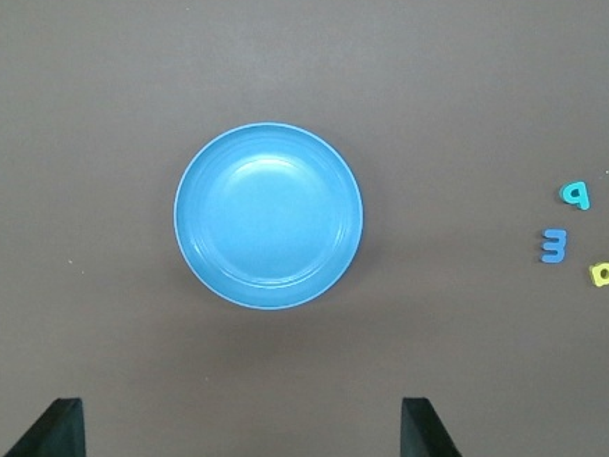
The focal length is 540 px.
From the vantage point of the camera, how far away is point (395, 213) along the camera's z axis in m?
0.589

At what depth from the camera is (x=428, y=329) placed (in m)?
0.611

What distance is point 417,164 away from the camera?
1.909ft

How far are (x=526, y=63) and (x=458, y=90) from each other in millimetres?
76

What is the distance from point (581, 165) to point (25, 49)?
0.607m

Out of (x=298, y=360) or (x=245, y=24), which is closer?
(x=245, y=24)

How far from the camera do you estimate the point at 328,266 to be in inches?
22.73

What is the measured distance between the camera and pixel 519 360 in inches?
24.40

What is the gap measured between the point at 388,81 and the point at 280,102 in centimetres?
11.6

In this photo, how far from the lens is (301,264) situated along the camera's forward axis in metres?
0.582

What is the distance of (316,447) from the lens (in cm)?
62.9

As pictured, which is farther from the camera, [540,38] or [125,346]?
[125,346]

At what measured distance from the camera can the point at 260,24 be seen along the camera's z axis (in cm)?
55.3

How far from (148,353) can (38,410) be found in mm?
148

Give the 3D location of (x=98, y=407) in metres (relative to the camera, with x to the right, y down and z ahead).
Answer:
(-0.238, 0.206, 0.614)

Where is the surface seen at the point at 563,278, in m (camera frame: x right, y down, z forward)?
(0.285, 0.055, 0.607)

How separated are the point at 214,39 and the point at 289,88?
9.4 cm

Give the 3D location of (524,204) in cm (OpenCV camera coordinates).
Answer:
(23.8, -2.6, 59.2)

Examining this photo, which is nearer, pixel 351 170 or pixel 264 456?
pixel 351 170

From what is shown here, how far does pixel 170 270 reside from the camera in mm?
591

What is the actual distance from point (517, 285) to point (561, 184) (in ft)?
0.391
